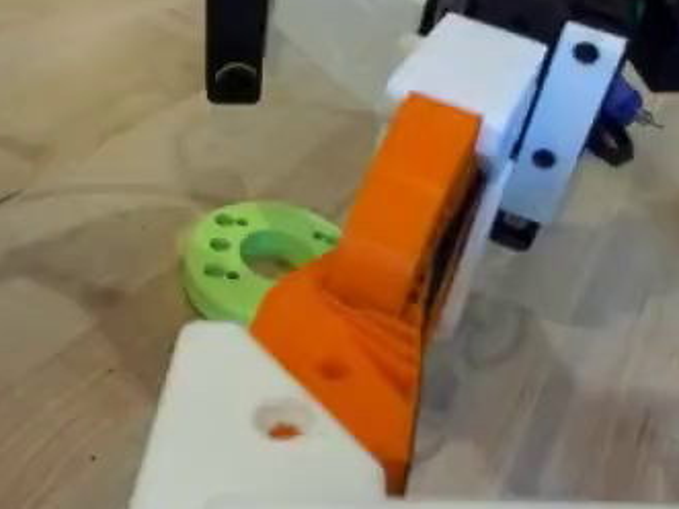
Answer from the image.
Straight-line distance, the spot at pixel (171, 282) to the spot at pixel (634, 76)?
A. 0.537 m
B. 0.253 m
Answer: A
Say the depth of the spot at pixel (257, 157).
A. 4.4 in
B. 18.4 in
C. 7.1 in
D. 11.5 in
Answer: B
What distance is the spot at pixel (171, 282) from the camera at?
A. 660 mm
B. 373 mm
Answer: B
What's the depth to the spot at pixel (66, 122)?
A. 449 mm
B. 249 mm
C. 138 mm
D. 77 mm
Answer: A
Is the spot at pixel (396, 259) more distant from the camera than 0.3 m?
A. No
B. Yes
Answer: A
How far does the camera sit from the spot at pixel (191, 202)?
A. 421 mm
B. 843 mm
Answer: A
